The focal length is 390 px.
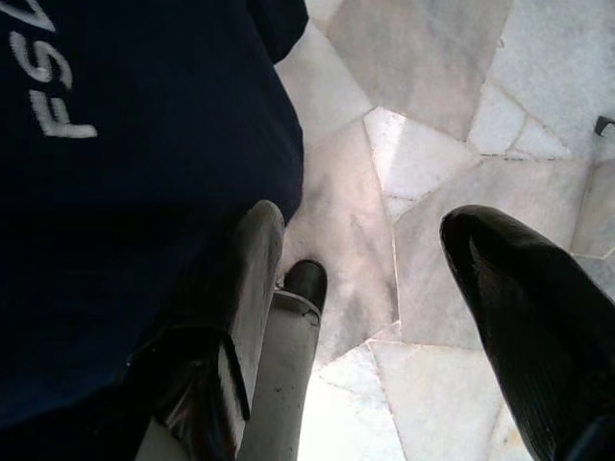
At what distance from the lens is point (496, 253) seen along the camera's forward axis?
0.076 metres

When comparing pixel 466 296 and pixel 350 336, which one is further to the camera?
pixel 350 336

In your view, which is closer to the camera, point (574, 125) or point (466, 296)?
point (466, 296)

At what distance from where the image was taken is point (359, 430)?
649 millimetres

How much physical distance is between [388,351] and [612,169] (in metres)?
0.465

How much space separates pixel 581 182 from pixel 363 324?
42.0cm

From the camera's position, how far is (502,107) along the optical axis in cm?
63.0

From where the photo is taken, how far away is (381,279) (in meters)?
0.640

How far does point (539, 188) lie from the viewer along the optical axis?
63.0cm

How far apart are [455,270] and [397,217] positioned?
0.556 meters

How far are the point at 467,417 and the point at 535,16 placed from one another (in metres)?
0.658

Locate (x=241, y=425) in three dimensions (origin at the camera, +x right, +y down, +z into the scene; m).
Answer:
(-0.012, 0.037, 0.073)

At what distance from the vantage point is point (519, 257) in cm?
7.0

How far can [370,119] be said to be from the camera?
641 millimetres

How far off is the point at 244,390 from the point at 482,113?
672 millimetres

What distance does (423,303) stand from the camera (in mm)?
635

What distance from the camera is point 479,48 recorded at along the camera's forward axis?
63.0cm

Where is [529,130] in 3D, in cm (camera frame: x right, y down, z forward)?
(36.2, -15.8, 62.9)

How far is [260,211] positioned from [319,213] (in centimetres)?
55.8

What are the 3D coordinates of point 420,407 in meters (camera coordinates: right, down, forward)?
(0.187, 0.296, 0.640)
